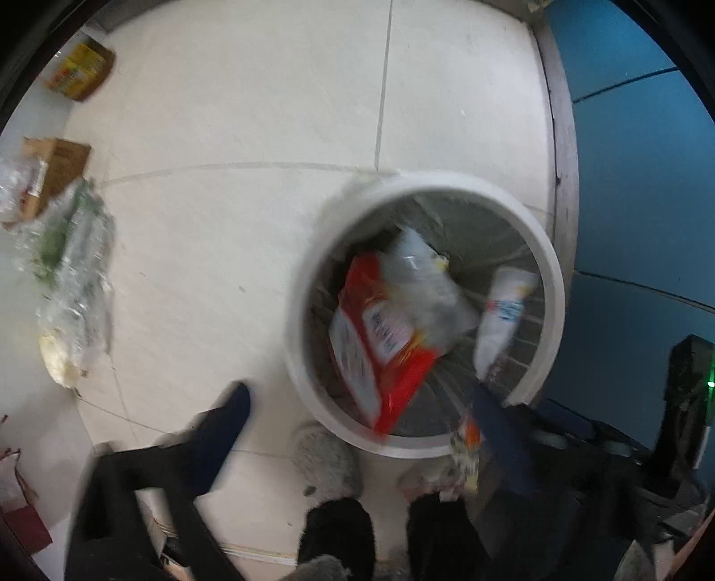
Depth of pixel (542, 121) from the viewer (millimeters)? I'd say 404 mm.
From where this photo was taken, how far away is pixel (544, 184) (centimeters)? Roughly 43.9 cm.
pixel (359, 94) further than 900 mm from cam no
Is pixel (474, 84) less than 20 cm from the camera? no
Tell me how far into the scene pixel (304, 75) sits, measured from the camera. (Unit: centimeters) That's 36.0 cm.
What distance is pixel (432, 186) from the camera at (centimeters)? 19.3 cm or so.
